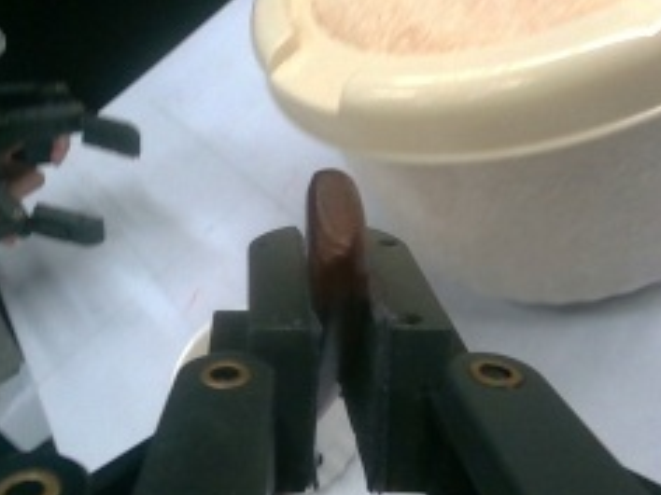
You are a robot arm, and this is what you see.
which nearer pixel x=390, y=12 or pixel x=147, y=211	pixel x=390, y=12
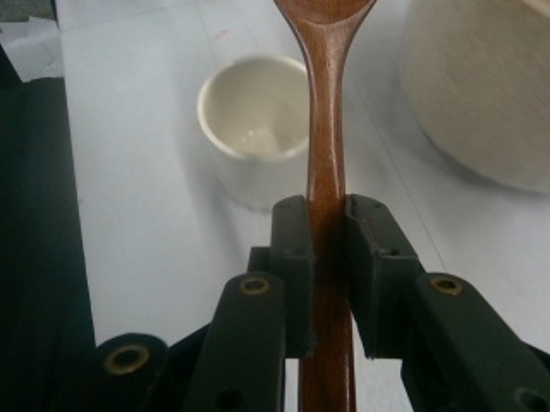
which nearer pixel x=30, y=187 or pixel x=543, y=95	pixel x=543, y=95
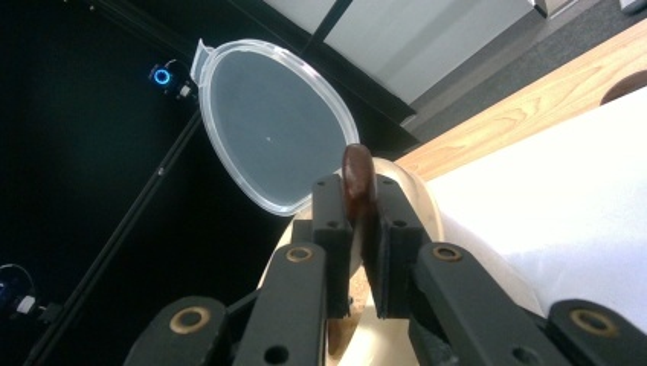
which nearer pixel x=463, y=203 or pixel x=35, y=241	pixel x=463, y=203
